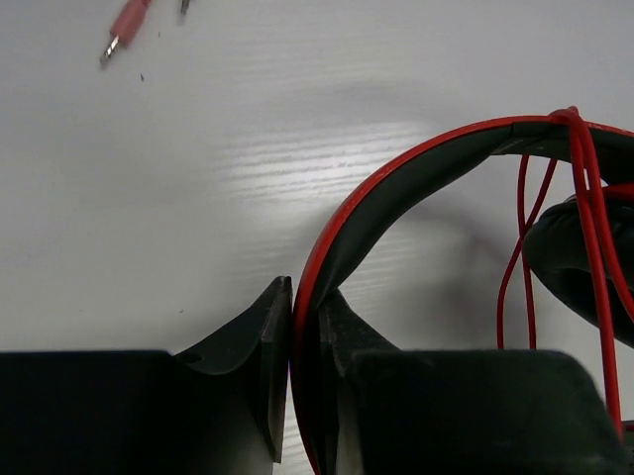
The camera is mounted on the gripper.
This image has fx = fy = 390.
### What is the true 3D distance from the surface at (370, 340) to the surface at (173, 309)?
12.6 centimetres

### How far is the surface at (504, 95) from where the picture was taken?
23.1 centimetres

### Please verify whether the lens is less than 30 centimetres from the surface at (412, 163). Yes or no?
yes

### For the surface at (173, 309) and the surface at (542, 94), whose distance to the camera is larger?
the surface at (542, 94)

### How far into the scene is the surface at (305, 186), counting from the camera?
20.0 centimetres

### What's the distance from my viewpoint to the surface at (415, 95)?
21.7 centimetres

